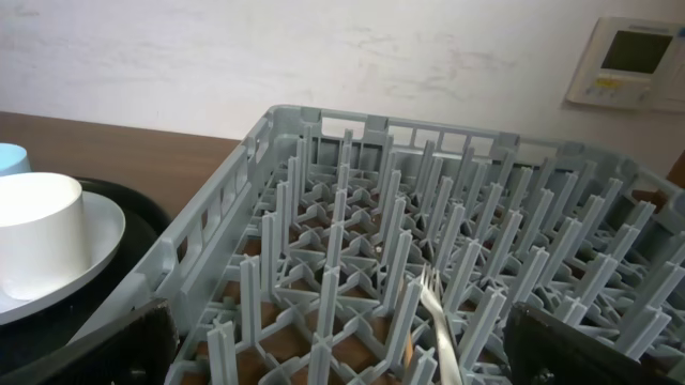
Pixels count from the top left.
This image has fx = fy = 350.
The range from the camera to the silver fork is 33 centimetres.
